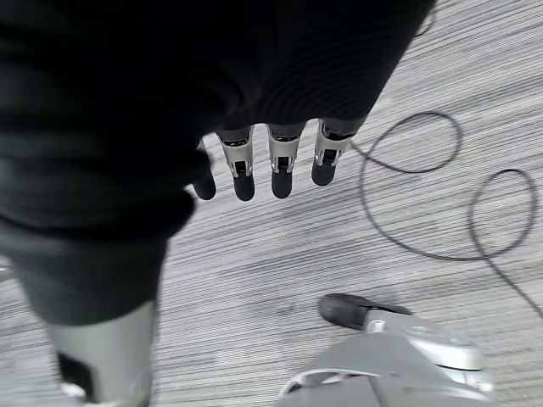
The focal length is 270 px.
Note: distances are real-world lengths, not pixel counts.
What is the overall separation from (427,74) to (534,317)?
1.865 ft

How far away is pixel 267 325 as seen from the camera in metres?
0.667

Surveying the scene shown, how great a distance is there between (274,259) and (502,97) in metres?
0.629

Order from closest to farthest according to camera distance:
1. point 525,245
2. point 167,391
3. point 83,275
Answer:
1. point 83,275
2. point 525,245
3. point 167,391

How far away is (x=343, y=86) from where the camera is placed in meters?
0.066

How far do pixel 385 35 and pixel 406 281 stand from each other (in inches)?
25.01

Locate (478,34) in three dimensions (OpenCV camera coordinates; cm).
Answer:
(51.4, -42.9, 61.6)

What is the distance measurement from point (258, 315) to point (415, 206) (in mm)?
452

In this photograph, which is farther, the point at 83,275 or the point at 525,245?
the point at 525,245

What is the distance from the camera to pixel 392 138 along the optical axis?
64.2cm

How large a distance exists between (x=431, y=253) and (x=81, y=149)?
2.217 feet

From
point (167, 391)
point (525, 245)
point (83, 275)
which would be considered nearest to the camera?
point (83, 275)

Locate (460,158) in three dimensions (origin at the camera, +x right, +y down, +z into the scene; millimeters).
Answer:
(446, -129, 592)

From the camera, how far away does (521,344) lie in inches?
20.25

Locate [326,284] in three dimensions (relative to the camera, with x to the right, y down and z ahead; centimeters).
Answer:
(16.0, 15.9, 63.1)

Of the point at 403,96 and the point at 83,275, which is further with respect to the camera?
the point at 403,96

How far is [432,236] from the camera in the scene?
58.4 cm

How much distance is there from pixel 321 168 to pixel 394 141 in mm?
562

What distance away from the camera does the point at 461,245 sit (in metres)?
0.566

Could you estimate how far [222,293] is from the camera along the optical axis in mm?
717

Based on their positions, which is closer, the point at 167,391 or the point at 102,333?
the point at 102,333

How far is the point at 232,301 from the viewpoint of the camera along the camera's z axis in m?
0.705

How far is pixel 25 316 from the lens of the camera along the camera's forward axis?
1004mm
